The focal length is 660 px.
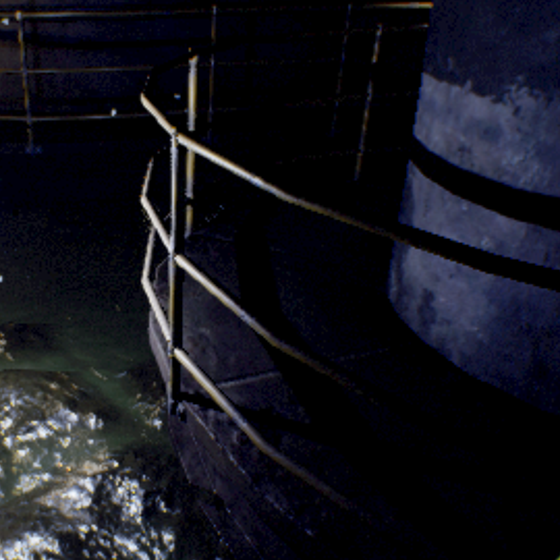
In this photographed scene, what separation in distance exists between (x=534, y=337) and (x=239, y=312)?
1.50 meters

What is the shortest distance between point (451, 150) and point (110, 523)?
244cm

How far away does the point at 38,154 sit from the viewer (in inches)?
256

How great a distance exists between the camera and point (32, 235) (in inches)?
268

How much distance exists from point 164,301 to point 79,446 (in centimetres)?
102

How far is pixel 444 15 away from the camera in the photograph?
3.31 metres

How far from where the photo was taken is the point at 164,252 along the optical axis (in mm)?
6740

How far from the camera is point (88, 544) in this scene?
3067 millimetres

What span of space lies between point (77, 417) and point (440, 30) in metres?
2.87

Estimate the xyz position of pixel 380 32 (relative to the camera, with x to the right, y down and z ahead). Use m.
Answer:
(0.71, -1.92, 5.50)

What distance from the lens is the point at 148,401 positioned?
419cm

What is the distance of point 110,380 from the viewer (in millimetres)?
4467

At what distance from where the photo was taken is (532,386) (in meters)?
3.28

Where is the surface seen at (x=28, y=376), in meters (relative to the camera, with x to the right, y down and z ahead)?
(-1.64, 0.63, 4.05)

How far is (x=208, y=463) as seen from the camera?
11.7ft

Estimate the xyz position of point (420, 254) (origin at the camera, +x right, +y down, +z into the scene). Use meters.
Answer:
(0.68, -0.13, 3.68)
